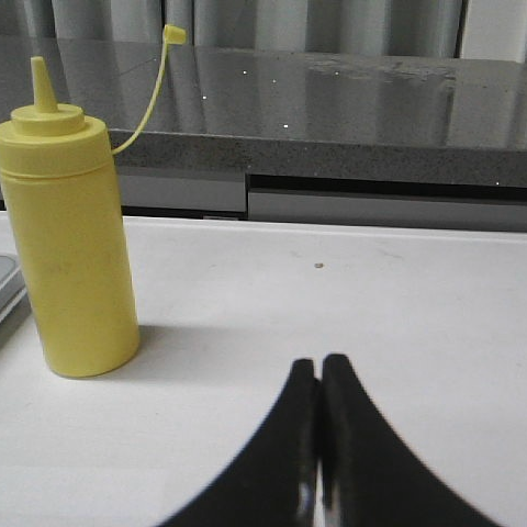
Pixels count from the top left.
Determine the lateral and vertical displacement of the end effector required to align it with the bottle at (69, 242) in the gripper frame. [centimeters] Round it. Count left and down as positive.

[15, 3]

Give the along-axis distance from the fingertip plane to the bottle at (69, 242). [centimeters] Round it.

19

